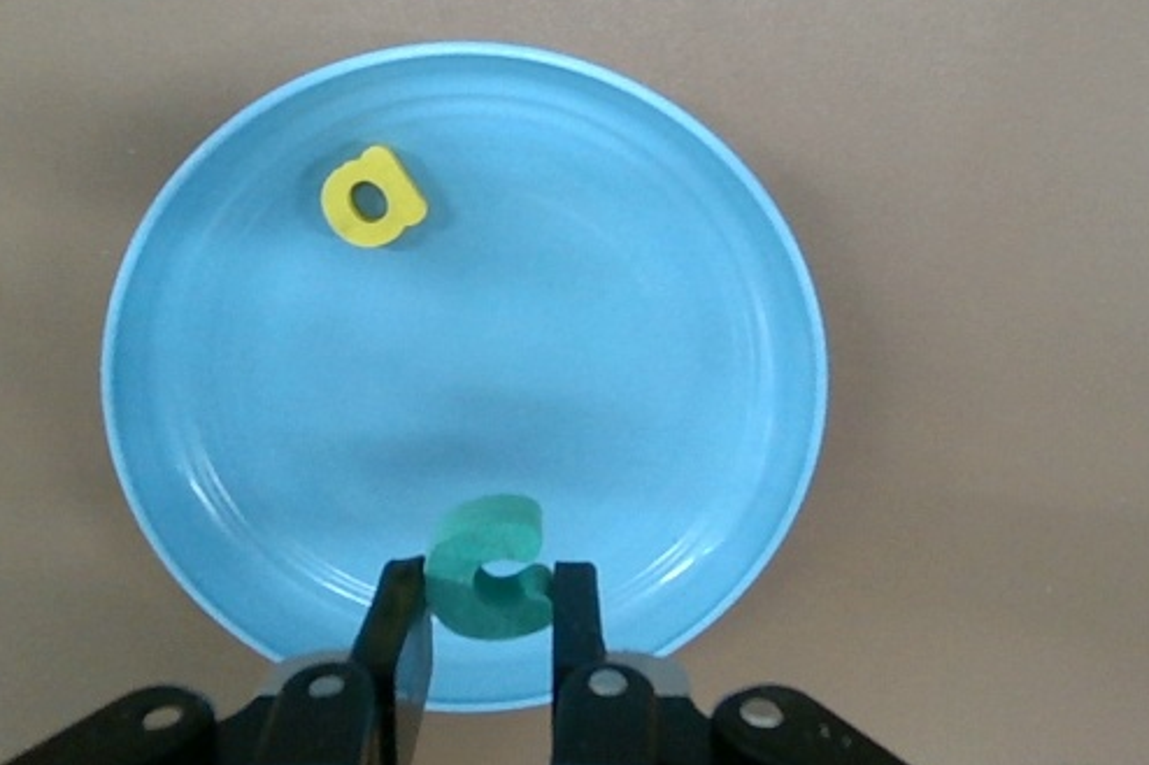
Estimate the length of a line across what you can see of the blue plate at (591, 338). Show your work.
Physical size ≈ 19.3 cm
Opposite edges: (102, 354), (823, 345)
Apparent size = sqrt((823 - 102)^2 + (354 - 345)^2) = 721 px
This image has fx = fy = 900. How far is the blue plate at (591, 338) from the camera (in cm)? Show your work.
Depth = focal length * physical size / apparent size = 900 * 19.3 / 721 = 24.1 cm
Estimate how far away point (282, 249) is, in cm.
25.3
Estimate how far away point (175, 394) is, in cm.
25.4
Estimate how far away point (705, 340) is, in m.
0.266
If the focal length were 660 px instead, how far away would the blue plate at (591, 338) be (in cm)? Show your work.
Depth = focal length * physical size / apparent size = 660 * 19.3 / 721 = 17.7 cm
